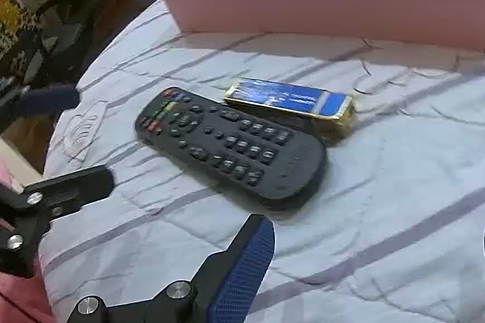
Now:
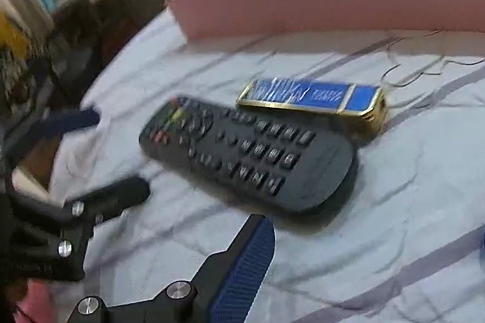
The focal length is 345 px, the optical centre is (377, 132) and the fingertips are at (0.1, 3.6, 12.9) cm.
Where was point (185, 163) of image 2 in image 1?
[176, 151]
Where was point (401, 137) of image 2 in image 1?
[365, 140]
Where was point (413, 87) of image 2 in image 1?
[380, 95]
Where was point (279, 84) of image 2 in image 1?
[261, 85]
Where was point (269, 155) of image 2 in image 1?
[251, 150]
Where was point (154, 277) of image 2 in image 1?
[146, 252]
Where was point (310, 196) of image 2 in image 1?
[284, 187]
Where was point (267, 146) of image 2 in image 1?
[249, 142]
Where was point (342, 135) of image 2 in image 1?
[315, 135]
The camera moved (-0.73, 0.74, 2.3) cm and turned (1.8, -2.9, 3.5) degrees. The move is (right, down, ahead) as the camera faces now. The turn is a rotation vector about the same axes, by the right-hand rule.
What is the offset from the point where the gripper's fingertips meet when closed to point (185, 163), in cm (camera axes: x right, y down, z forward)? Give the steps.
In image 1: (176, 151)
Lens distortion: too large to triangulate
Estimated depth ≈ 15.6 cm
Right of the camera ≈ -9.8 cm
Down from the camera ≈ 1.6 cm
From the fingertips = (right, down, depth) - fingertips = (-9.8, 1.6, 15.6) - (0.1, 3.6, 12.9) = (-9.9, -2.0, 2.7) cm
Between the fingers? no
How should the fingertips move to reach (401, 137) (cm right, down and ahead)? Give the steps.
In image 1: (365, 140)
Lens distortion: small
Corrected for the turn = (365, 140) rotated by (-1.8, 2.9, -3.5) degrees = (383, 151)
Disparity in x = 383 - 401 = -18 px
Pixels from centre = 383 - 377 = 6 px
Depth = (focal length * move right - pixels from centre * move ahead) / disparity = (345 * (-0.73) - 6 * 2.3) / (-18) = (-251.85 - 13.8) / (-18) = -265.65 / (-18) = 14.8 cm
Right of the camera = (x - centre x) * depth / focal length = (401 - 377) * 14.8 / 345 = 1.0 cm
Down from the camera = (y - centre y) * depth / focal length = (137 - 132) * 14.8 / 345 = 0.2 cm
From the fingertips = (right, down, depth) - fingertips = (1.0, 0.2, 14.8) - (0.1, 3.6, 12.9) = (0.9, -3.4, 1.9) cm
Between the fingers? no
